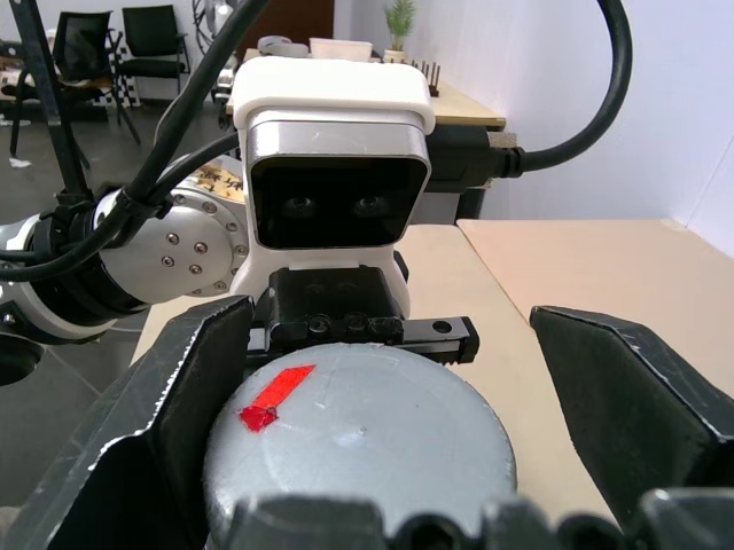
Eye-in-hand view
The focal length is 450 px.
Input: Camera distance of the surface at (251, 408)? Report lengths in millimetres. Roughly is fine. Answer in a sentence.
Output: The surface at (251, 408) sits 78 mm from the camera.
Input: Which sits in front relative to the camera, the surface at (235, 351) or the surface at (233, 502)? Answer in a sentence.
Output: Of the surface at (233, 502) and the surface at (235, 351), the one nearer the lens is the surface at (233, 502).
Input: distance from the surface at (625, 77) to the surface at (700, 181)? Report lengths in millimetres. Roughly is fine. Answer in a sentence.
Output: The real-world distance between the surface at (625, 77) and the surface at (700, 181) is approximately 753 mm.
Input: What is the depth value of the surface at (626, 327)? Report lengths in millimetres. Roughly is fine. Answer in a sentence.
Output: The camera's distance to the surface at (626, 327) comes out to 75 mm.
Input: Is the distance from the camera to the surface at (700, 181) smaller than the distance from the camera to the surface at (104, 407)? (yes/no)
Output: no
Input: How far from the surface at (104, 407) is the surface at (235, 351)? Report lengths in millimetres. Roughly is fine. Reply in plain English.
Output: Straight-line distance, the surface at (235, 351) to the surface at (104, 407): 26 mm.
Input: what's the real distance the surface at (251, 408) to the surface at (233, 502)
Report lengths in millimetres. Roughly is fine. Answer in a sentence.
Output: The distance of the surface at (251, 408) from the surface at (233, 502) is about 19 mm.
